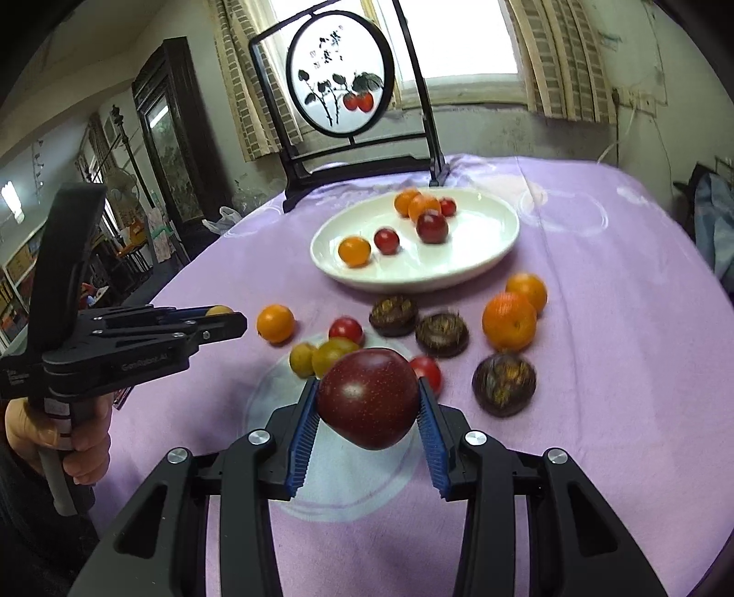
- Where along the depth axis is the large dark red plum at column 369, row 397, counting from the camera? Answer in cm. Leave out the unit.
= 9.6
- Where along the depth axis is the spot at pixel column 468, row 220, counting from the camera? Answer in cm. Leave out the unit.
= 35.2
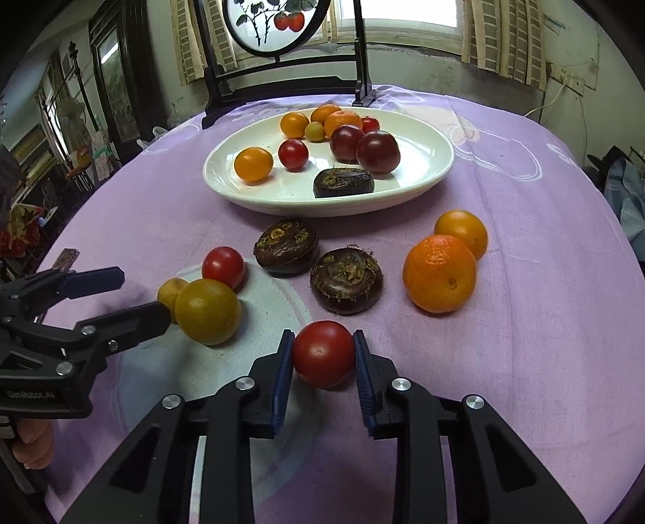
- Where along the depth axis is the white plate at column 427, row 161, counting from the camera? Answer in cm. Leave out the unit.
= 21.9
- Where along the depth axis is the red tomato at column 323, row 353, counting from the camera? Answer in cm. Leave out the unit.
= 10.2
